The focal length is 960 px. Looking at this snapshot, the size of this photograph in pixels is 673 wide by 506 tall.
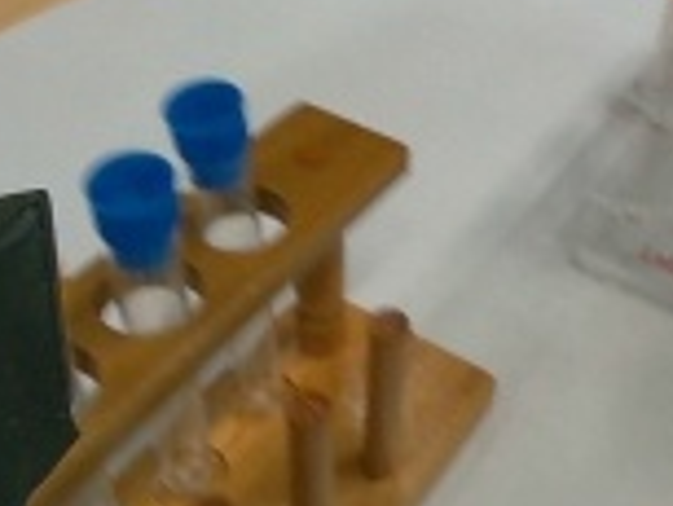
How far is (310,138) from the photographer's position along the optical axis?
0.244 metres

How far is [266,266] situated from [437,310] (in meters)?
0.117

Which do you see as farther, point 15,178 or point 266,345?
point 15,178

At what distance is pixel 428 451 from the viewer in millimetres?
261

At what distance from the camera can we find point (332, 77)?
0.418 meters

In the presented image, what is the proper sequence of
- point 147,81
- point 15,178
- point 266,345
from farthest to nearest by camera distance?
point 147,81 → point 15,178 → point 266,345

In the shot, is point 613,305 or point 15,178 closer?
point 613,305

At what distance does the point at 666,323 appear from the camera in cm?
31.1

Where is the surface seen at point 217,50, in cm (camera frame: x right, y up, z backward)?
(-5.2, 9.1, -43.3)

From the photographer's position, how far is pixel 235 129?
194mm

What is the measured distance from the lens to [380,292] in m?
0.325

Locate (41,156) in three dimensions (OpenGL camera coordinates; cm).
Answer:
(-11.1, 3.8, -37.8)

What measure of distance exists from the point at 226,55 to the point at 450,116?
0.107 meters

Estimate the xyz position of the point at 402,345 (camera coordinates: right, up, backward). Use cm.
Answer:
(1.6, -2.1, -21.9)

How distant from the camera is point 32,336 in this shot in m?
0.086

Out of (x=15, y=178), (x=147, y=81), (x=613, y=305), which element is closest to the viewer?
(x=613, y=305)

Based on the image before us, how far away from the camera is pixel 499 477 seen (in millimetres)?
271

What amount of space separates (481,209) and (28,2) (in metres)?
0.281

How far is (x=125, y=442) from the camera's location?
18.9 cm

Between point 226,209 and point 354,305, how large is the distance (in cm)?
9.6

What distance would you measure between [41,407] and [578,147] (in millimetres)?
323

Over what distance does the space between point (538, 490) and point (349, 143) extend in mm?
111
